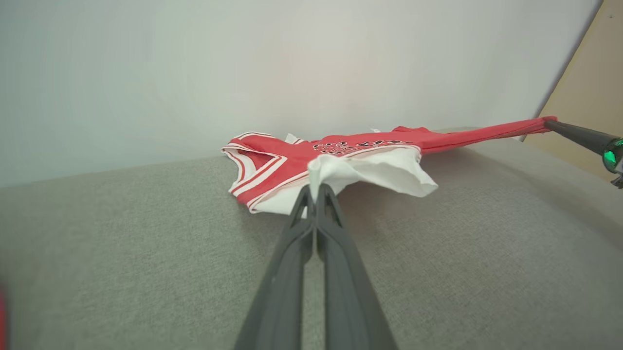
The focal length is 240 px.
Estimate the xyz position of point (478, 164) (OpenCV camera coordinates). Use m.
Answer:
(0.288, -0.006, 0.408)

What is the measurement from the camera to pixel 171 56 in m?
0.43

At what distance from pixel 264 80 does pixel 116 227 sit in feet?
1.32

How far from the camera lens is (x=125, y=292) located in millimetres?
162

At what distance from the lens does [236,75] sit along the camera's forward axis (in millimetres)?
492

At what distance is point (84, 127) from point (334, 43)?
52.8cm

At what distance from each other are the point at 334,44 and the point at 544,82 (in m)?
1.13

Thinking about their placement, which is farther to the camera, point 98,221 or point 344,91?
point 344,91

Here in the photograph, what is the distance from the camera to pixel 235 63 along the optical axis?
1.579 ft

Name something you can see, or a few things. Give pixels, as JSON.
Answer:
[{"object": "tan panel", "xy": [591, 96]}]

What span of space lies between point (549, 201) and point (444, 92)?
1.854ft

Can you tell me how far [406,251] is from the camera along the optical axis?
0.22m

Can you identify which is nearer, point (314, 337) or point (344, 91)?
point (314, 337)

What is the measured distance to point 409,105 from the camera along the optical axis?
2.477 ft

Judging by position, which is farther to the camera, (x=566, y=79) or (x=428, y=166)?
(x=566, y=79)

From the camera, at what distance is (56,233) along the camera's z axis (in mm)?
201

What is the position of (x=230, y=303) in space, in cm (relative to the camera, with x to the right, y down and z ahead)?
(-5.5, 9.3, 16.3)

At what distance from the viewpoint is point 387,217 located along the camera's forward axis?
0.26 metres
